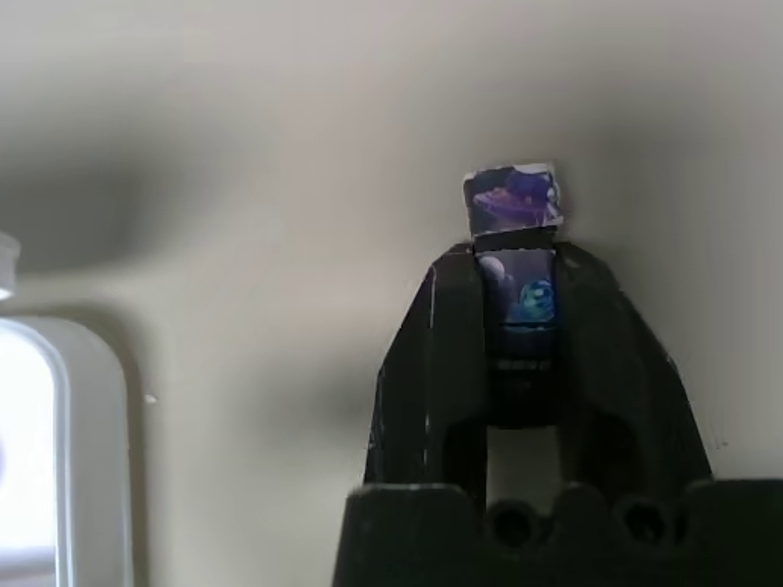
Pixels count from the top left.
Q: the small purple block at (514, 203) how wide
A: 1.7cm
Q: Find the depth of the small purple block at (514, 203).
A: 10.7cm
